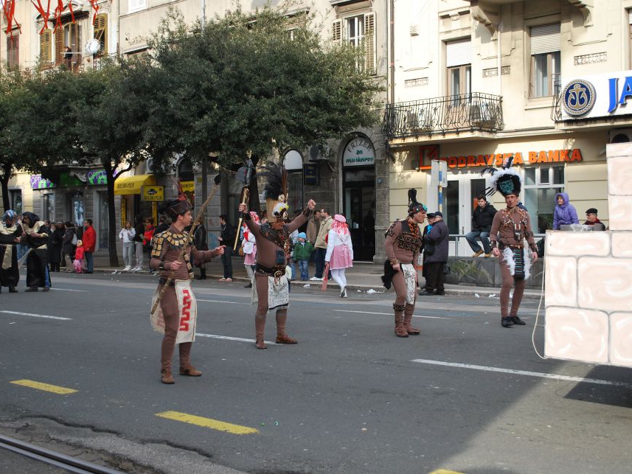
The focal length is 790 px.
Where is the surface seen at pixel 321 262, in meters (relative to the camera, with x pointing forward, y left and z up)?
(20.52, -0.13, -0.65)

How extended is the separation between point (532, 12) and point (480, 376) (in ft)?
56.2

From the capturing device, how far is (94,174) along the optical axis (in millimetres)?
36359

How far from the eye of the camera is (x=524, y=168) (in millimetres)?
22734

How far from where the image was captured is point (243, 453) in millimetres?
5406

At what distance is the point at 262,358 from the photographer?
29.0 ft

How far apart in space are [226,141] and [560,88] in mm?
9315

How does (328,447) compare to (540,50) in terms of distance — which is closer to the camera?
(328,447)

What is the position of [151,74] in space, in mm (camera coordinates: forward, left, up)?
(21844, 4515, 4475)

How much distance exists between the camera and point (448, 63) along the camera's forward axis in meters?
24.5

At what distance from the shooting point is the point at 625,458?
16.8 ft

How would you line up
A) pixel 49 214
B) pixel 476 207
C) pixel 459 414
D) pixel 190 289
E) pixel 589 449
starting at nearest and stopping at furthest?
pixel 589 449 < pixel 459 414 < pixel 190 289 < pixel 476 207 < pixel 49 214

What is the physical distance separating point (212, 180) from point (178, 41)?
9.47 meters

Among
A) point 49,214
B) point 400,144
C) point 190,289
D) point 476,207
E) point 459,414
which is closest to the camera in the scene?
point 459,414

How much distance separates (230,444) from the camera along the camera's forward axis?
5606 mm

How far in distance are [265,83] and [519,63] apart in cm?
733

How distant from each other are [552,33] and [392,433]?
18838 millimetres

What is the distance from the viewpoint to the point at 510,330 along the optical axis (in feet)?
35.0

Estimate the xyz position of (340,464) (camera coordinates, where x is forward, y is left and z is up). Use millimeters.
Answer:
(5131, -158, -1475)

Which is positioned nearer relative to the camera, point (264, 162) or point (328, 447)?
point (328, 447)

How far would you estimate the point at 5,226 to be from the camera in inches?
669

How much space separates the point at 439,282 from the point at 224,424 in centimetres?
1121

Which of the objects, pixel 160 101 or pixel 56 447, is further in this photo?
pixel 160 101
